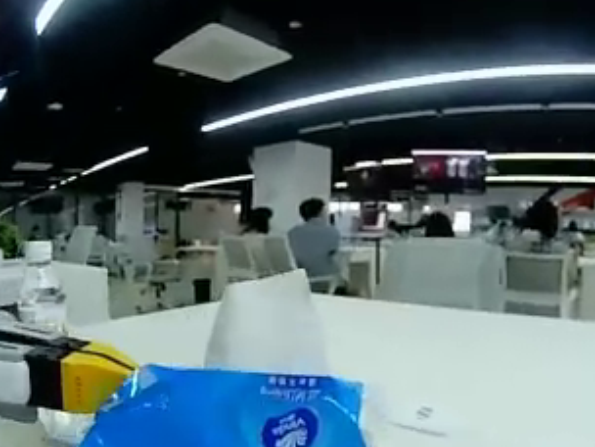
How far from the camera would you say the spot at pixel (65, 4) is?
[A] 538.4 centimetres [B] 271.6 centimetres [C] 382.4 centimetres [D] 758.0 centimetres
[B] 271.6 centimetres
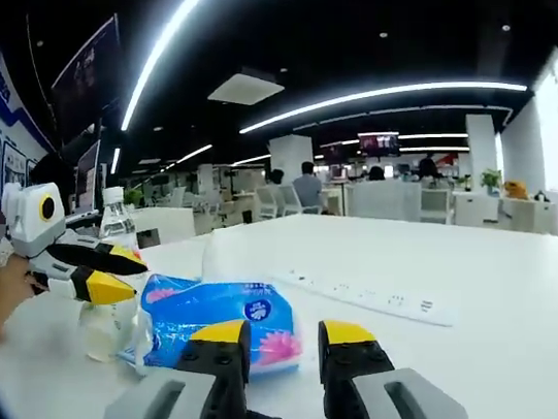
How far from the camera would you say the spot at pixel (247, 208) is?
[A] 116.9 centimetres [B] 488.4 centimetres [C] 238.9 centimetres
[B] 488.4 centimetres
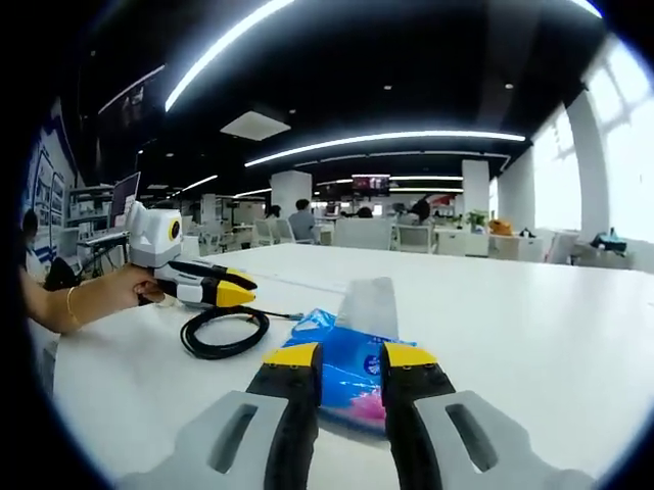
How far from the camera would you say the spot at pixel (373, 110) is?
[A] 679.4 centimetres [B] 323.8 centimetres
[B] 323.8 centimetres
